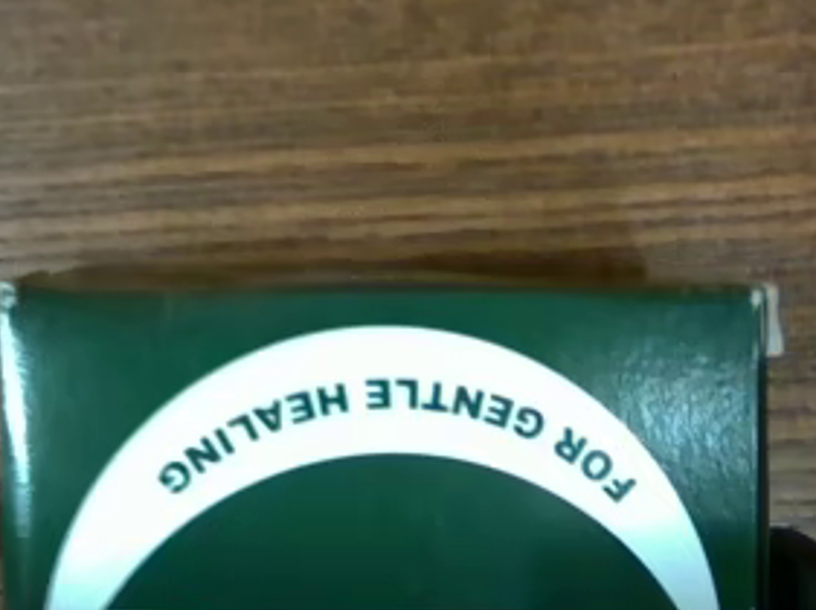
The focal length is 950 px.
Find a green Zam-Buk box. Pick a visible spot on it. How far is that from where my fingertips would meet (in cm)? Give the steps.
Where the fingertips would meet: pixel (294, 566), depth ≈ 9.5 cm
Green Zam-Buk box: pixel (384, 501), depth ≈ 7.9 cm
Ahead = object depth - fingertip depth = 7.9 - 9.5 = -1.6 cm
Right of the fingertips ≈ 0.8 cm
Down from the fingertips ≈ -1.1 cm
Total distance = √(ahead² + right² + down²) = √((-1.6)² + 0.8² + (-1.1)²) = 2.1 cm
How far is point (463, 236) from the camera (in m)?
0.107
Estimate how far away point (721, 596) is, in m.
0.080
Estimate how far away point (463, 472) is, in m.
0.079
